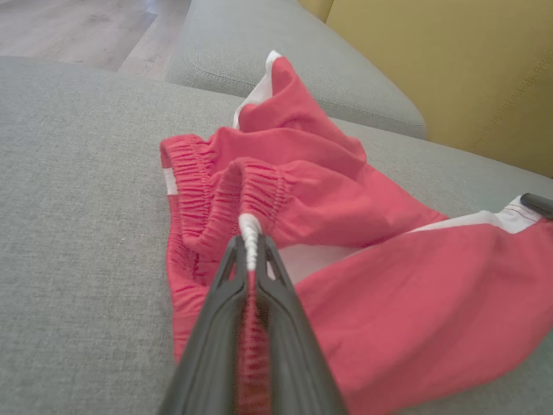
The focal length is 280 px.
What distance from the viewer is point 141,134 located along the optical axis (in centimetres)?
21.5

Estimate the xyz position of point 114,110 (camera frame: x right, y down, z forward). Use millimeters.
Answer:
(-139, -84, 232)

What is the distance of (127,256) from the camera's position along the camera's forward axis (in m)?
0.137

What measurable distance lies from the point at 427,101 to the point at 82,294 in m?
0.813

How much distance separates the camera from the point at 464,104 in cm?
62.9

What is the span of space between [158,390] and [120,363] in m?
0.019

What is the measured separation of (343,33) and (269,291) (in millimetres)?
1363

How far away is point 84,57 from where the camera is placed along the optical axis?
110.1 centimetres

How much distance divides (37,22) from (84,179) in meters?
1.707

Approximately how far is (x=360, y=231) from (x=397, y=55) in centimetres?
90.6

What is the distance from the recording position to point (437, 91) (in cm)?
69.8

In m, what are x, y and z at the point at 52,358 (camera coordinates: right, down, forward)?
(-0.088, 0.060, 0.098)

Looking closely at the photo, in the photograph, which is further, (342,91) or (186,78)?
(342,91)

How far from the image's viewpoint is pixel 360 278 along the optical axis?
130mm

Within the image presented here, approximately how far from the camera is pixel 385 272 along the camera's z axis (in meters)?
0.134

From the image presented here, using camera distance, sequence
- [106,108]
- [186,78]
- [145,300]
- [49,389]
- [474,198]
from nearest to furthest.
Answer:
[49,389] → [145,300] → [106,108] → [474,198] → [186,78]

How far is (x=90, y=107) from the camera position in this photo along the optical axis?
227 millimetres

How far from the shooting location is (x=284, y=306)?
0.073m

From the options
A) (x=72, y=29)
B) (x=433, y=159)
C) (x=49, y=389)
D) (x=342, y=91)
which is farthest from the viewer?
(x=72, y=29)

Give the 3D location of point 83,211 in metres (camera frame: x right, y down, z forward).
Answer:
(-0.108, 0.002, 0.147)

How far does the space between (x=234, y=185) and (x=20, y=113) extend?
0.656ft

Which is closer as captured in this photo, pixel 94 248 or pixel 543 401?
pixel 94 248

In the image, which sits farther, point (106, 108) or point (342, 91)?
point (342, 91)
